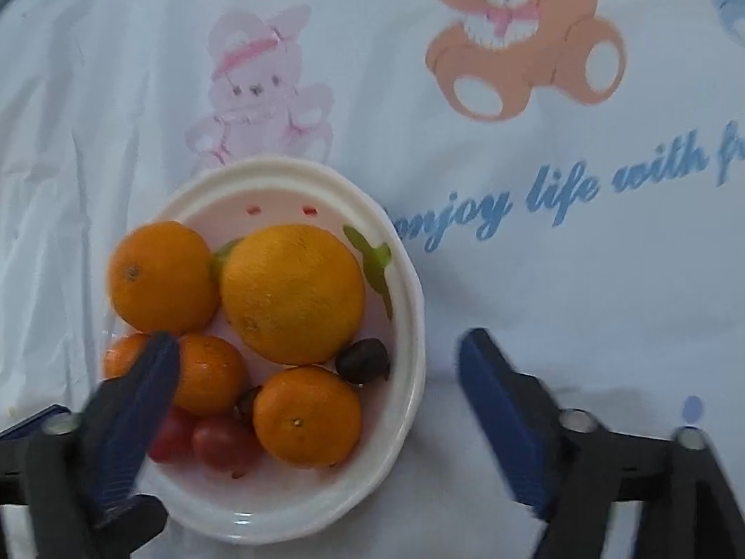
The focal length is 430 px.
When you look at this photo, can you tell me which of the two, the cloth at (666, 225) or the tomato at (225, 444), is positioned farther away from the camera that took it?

tomato

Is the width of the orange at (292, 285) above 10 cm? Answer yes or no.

no

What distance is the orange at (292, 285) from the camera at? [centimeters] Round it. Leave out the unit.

16

